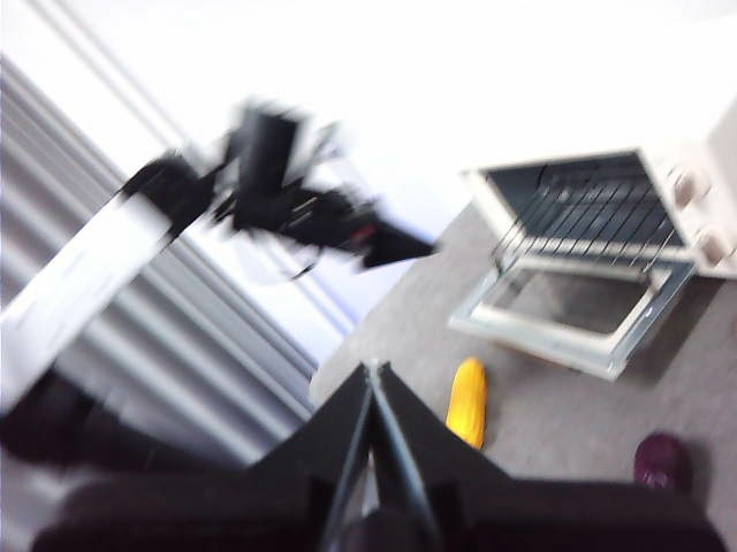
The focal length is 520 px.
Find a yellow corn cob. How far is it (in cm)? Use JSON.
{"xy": [466, 408], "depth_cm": 63.0}
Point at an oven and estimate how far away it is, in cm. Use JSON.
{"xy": [605, 232], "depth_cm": 72.1}
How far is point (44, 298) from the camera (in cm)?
39.6
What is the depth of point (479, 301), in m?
0.765
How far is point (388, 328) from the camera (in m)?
0.955
